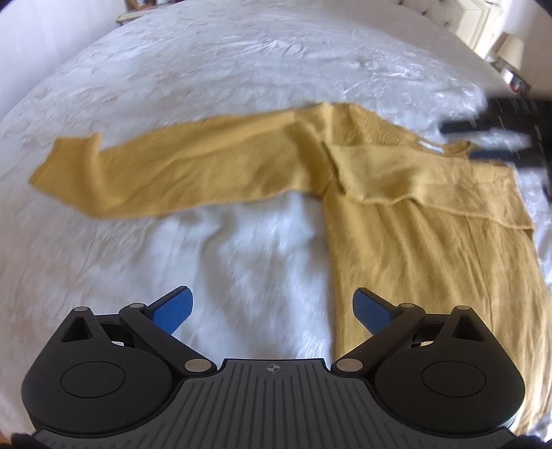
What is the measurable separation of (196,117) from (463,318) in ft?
1.060

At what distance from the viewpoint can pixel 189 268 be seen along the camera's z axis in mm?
201

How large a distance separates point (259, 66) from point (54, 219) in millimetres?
383

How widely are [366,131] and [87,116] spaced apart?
1.316 ft

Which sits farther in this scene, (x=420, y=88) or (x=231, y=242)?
(x=420, y=88)

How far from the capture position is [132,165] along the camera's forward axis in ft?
0.797

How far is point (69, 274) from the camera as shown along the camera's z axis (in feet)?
0.585

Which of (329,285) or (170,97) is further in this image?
(170,97)

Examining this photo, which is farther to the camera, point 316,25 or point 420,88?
point 316,25

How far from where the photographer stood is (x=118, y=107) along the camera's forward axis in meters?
0.293

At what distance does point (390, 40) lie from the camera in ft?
2.048

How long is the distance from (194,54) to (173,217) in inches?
14.95

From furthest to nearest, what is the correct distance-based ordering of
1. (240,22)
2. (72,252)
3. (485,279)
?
(240,22) → (485,279) → (72,252)

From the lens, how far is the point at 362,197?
0.254 meters

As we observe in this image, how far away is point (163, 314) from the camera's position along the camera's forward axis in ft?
0.331

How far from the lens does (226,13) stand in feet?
1.831

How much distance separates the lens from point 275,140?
28.5 cm

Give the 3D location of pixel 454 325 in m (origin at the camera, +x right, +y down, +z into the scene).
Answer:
(0.064, 0.033, 0.071)

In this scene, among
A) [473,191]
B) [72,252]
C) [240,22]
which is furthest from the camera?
[240,22]

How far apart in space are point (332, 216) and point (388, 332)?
172 millimetres

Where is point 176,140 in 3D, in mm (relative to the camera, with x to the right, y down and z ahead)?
(-112, -103, 264)

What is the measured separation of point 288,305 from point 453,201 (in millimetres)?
250

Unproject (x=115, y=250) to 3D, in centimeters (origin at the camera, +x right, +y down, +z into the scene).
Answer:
(-14.2, 1.6, 19.8)
